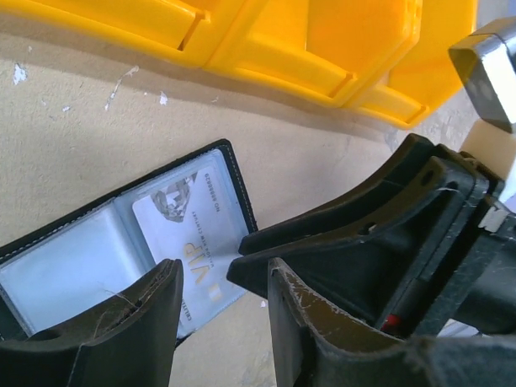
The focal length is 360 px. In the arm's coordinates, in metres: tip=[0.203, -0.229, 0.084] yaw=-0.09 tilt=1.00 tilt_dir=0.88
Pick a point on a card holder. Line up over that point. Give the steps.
Card holder: at (176, 215)
Spot straight below the gripper: (149, 246)
Gap right in the image ≈ 0.016 m
Gap up in the image ≈ 0.015 m
Image right, in the arm's axes = (cos(yaw), sin(yaw)) = (cos(-0.09), sin(-0.09)) = (0.996, -0.090)
Image up, in the arm's axes = (-sin(yaw), cos(yaw)) = (0.090, 0.996)
Move = gap right × image right + gap up × image up = 0.016 × (0.996, -0.090) + 0.015 × (0.090, 0.996) = (0.017, 0.013) m
Target = tip + move = (0.203, -0.229) + (0.017, 0.013) = (0.220, -0.216) m
Distance to move = √(0.017² + 0.013²) = 0.021 m
Lined up before the move (within 0.02 m)? 0.021 ≥ 0.02, so no
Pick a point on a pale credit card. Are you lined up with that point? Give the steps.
Pale credit card: at (191, 233)
Spot straight below the gripper: (149, 246)
Gap right in the image ≈ 0.026 m
Gap up in the image ≈ 0.004 m
Image right, in the arm's axes = (cos(yaw), sin(yaw)) = (cos(-0.09), sin(-0.09)) = (0.996, -0.090)
Image up, in the arm's axes = (-sin(yaw), cos(yaw)) = (0.090, 0.996)
Move = gap right × image right + gap up × image up = 0.026 × (0.996, -0.090) + 0.004 × (0.090, 0.996) = (0.026, 0.002) m
Target = tip + move = (0.203, -0.229) + (0.026, 0.002) = (0.229, -0.227) m
Distance to move = √(0.026² + 0.002²) = 0.026 m
Lined up (within 0.02 m)? 0.026 ≥ 0.02, so no
